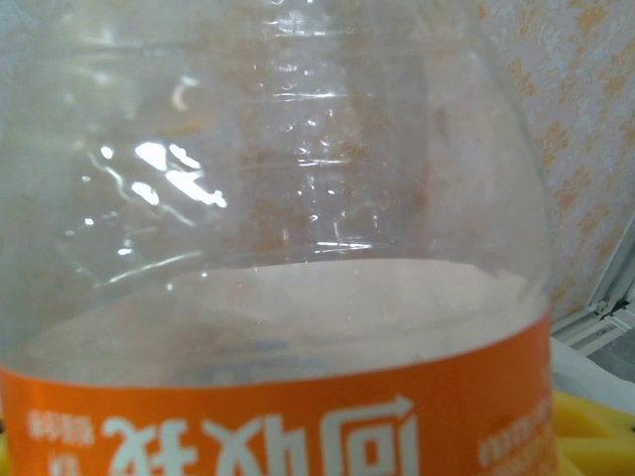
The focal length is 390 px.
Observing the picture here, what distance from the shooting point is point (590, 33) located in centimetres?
31.0

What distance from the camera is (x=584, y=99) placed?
35.1 cm

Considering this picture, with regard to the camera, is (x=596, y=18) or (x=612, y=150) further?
(x=612, y=150)

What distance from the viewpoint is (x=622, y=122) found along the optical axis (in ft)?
1.31

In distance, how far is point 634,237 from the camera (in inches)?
21.42

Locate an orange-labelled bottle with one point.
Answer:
(278, 248)

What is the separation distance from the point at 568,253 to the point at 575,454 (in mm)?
532

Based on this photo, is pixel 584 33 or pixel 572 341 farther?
pixel 572 341

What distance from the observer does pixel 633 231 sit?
540mm

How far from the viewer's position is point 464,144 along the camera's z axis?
310mm

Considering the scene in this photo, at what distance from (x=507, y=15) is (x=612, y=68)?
0.512 ft

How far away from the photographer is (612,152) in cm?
42.0

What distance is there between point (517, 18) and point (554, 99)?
0.314 ft

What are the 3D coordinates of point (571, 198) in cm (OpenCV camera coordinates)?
(29.2, -4.5, 43.6)

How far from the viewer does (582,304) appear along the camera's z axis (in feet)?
2.03

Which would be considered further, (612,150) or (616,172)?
(616,172)

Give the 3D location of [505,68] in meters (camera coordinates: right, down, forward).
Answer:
(0.145, -0.128, 0.291)

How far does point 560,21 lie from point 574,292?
436 mm
